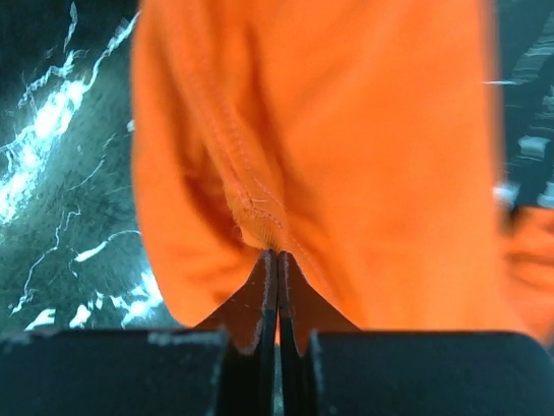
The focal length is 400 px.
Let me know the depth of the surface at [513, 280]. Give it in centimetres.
26.0

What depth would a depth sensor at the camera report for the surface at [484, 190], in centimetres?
23.5

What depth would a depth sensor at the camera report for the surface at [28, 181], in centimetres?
20.3

